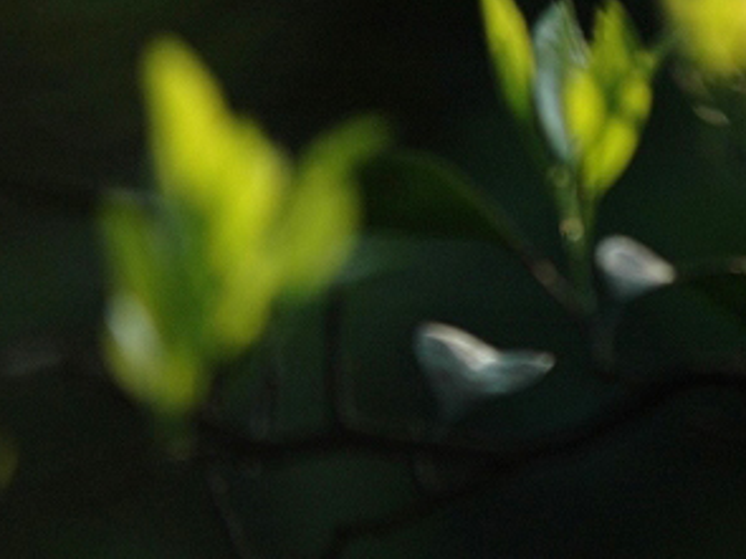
The breadth of the green leaf at pixel x=608, y=99 is about 2.0 centimeters.
The distance from the camera to the green leaf at pixel x=608, y=99 is 54.8 centimeters.
From the sunlit green leaf at pixel x=216, y=231 to the green leaf at pixel x=608, y=99 it is 9.4 centimeters.
The estimate for the length of the green leaf at pixel x=608, y=99 is 4.3 centimeters.
